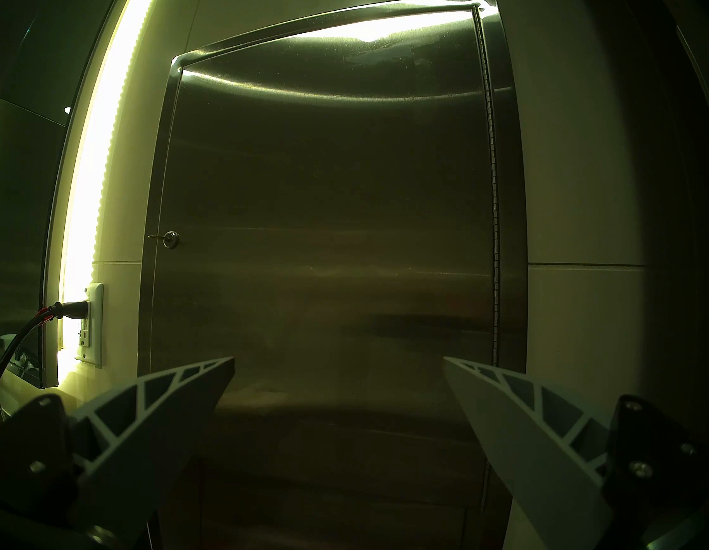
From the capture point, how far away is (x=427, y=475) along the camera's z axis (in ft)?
0.87

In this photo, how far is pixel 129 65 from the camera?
0.42 metres

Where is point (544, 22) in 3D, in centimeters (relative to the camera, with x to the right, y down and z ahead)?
(20.8, -27.2, 27.7)

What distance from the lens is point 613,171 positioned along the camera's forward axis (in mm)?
256

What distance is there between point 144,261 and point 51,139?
251 mm

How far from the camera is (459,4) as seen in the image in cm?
29.6

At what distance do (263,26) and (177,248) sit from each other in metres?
0.31

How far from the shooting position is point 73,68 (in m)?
0.37

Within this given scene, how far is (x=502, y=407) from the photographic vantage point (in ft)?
0.26

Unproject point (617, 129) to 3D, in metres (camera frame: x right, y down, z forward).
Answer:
(0.256, -0.141, 0.256)

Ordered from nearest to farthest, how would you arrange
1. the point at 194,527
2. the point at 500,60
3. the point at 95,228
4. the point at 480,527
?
1. the point at 480,527
2. the point at 500,60
3. the point at 194,527
4. the point at 95,228

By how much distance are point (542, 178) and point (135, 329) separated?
0.49 m

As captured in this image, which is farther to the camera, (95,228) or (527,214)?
(95,228)

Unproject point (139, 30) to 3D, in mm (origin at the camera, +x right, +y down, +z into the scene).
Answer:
(-374, -433, 431)

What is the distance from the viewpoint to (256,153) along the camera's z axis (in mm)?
337

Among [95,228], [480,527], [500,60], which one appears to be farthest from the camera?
[95,228]

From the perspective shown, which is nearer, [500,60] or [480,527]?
[480,527]

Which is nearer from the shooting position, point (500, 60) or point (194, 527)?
point (500, 60)

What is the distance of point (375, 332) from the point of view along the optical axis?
0.948 ft

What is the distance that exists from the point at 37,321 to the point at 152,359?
0.543 feet

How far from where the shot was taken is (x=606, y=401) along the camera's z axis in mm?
243

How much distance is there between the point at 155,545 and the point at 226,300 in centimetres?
38.7

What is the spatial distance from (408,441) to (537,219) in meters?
0.23
